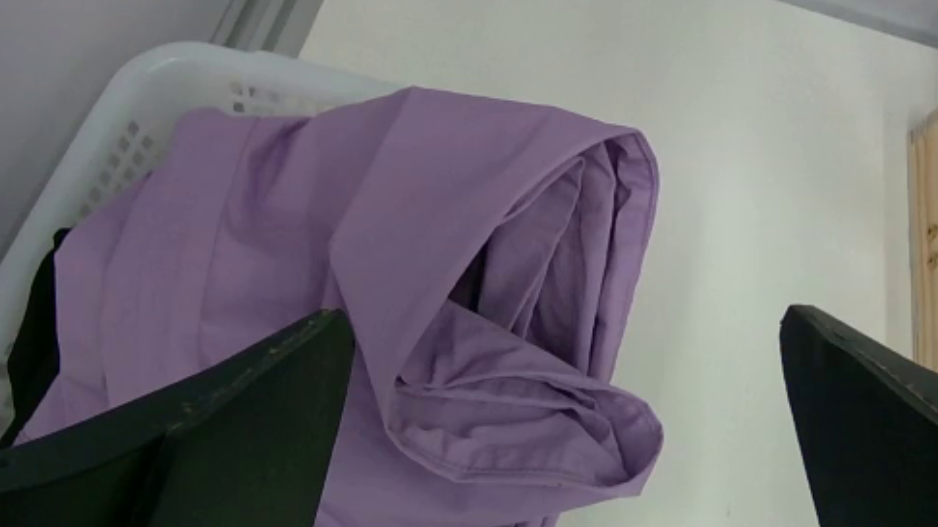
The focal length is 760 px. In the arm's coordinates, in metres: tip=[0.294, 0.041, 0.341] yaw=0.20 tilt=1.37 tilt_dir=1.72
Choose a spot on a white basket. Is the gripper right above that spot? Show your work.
White basket: at (168, 82)
Spot straight below the gripper: (490, 464)
Offset right in the image ≈ -0.180 m
Offset up in the image ≈ 0.211 m
Image right, in the arm's axes = (cos(yaw), sin(yaw)) = (cos(0.20), sin(0.20)) = (0.980, 0.199)
Image up, in the arm's axes = (-sin(yaw), cos(yaw)) = (-0.199, 0.980)
Move = offset right * image right + offset up * image up = -0.180 * (0.980, 0.199) + 0.211 * (-0.199, 0.980) = (-0.218, 0.171) m
Goal = tip + move = (0.294, 0.041) + (-0.218, 0.171) = (0.076, 0.212) m
Distance to move = sqrt((-0.218)^2 + 0.171^2) = 0.277 m
Lined up (within 0.02 m)? 0.277 >= 0.02, so no
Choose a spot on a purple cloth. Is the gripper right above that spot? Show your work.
Purple cloth: at (477, 228)
Spot straight below the gripper: (490, 464)
Offset right in the image ≈ -0.012 m
Offset up in the image ≈ 0.073 m
Image right, in the arm's axes = (cos(yaw), sin(yaw)) = (cos(0.20), sin(0.20)) = (0.980, 0.199)
Image up, in the arm's axes = (-sin(yaw), cos(yaw)) = (-0.199, 0.980)
Move = offset right * image right + offset up * image up = -0.012 * (0.980, 0.199) + 0.073 * (-0.199, 0.980) = (-0.026, 0.069) m
Goal = tip + move = (0.294, 0.041) + (-0.026, 0.069) = (0.268, 0.110) m
Distance to move = sqrt((-0.026)^2 + 0.069^2) = 0.074 m
Lined up (within 0.02 m)? 0.074 >= 0.02, so no
